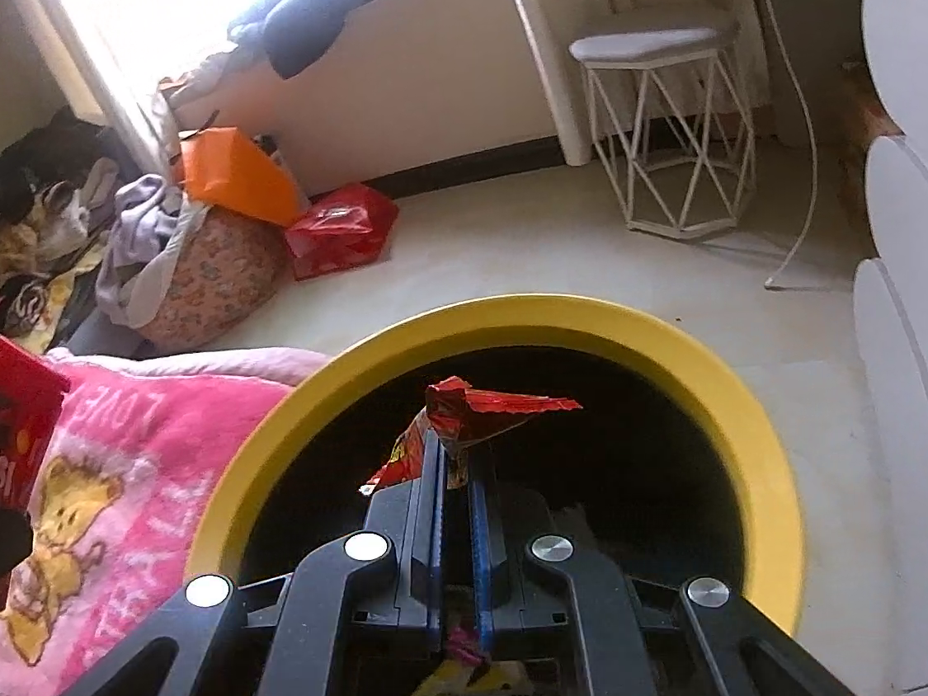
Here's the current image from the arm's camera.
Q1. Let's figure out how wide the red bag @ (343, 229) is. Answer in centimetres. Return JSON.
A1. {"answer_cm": 36.2}

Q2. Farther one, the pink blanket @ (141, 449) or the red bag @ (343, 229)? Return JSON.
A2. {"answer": "red bag"}

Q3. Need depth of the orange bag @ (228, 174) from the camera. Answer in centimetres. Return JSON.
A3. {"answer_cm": 138.1}

